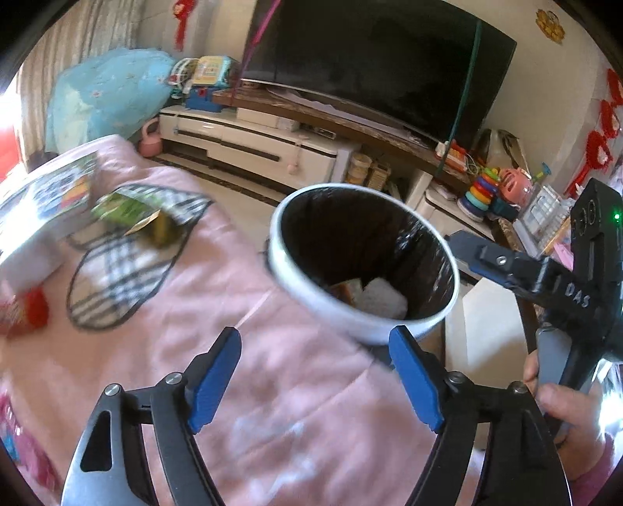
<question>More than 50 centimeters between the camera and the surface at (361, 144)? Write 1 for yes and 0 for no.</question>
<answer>1</answer>
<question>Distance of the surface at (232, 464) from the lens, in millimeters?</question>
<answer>The depth is 112 millimeters.</answer>
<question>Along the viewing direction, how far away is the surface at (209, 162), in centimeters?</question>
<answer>Maybe 121.4 centimeters.</answer>
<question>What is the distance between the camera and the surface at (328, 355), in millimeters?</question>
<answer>170 millimeters.</answer>
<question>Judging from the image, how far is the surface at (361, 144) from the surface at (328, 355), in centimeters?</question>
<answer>Somewhere around 103.2 centimeters.</answer>
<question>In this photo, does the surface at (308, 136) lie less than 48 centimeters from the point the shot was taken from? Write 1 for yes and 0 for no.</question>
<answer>0</answer>
